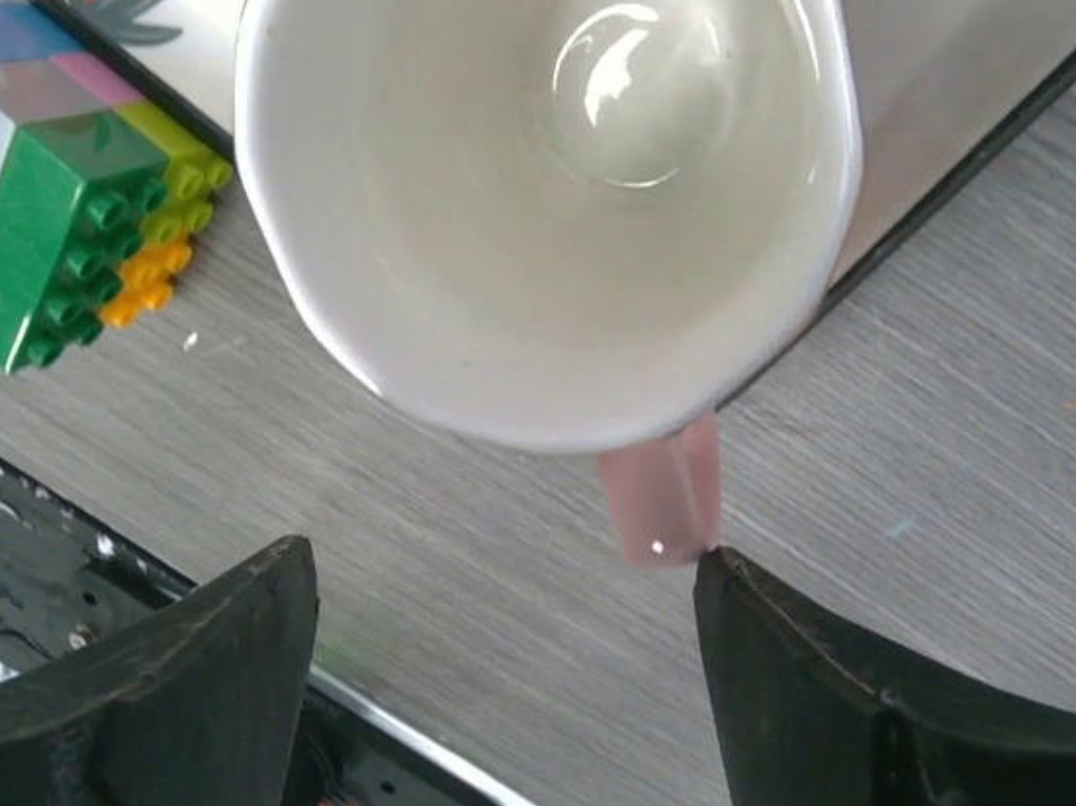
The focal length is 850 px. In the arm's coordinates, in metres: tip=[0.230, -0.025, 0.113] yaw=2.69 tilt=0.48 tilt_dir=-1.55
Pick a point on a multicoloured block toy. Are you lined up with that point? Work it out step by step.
Multicoloured block toy: at (20, 184)
Where the gripper would land: (593, 363)
Error right in the picture: about -0.125 m
Error up in the picture: about 0.055 m
Picture right, in the arm's axes = (cos(yaw), sin(yaw)) = (cos(2.69), sin(2.69)) = (-0.900, 0.436)
Picture up, in the arm's axes = (-sin(yaw), cos(yaw)) = (-0.436, -0.900)
Move = error right * picture right + error up * picture up = -0.125 * (-0.900, 0.436) + 0.055 * (-0.436, -0.900) = (0.089, -0.104) m
Goal = tip + move = (0.230, -0.025) + (0.089, -0.104) = (0.319, -0.129) m
Distance to move = sqrt(0.089^2 + (-0.104)^2) = 0.137 m
Lined up (within 0.02 m)? 0.137 >= 0.02, so no
